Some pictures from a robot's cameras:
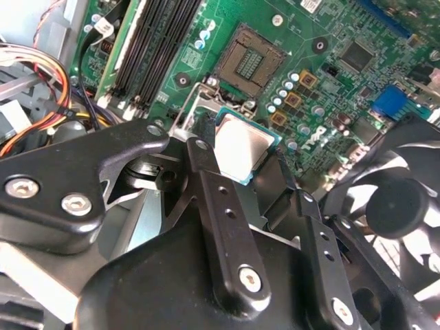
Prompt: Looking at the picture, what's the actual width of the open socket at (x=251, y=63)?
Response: 0.040 m

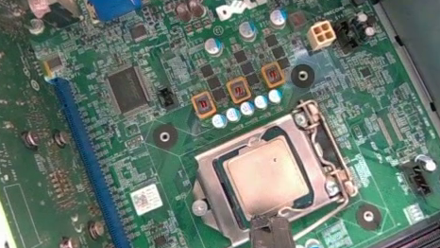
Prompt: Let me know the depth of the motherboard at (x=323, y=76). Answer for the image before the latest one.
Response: 0.212 m

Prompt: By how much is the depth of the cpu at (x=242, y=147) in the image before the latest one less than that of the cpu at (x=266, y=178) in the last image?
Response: 0.028 m

